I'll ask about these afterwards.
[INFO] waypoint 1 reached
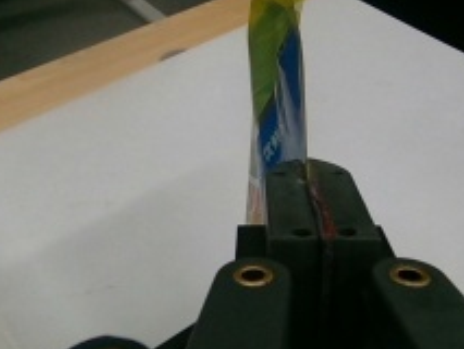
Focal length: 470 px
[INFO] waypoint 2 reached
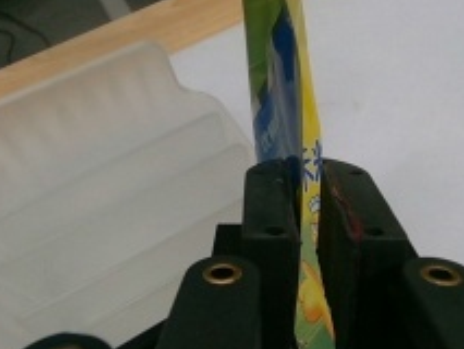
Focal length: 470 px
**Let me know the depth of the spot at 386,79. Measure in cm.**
33 centimeters

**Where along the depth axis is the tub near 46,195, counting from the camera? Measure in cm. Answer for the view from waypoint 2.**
26 centimeters

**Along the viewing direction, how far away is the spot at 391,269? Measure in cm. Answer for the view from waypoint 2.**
8 centimeters

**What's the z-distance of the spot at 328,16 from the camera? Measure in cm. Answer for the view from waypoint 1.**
56 centimeters

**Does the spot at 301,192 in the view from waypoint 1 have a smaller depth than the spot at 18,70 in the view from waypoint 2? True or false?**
true

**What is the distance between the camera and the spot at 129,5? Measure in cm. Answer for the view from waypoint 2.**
142 centimeters

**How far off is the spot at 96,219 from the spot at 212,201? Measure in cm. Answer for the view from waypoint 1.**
8 centimeters

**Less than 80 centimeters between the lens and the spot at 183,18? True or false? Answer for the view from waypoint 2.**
true

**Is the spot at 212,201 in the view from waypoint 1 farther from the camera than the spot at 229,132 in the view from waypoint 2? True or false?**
true

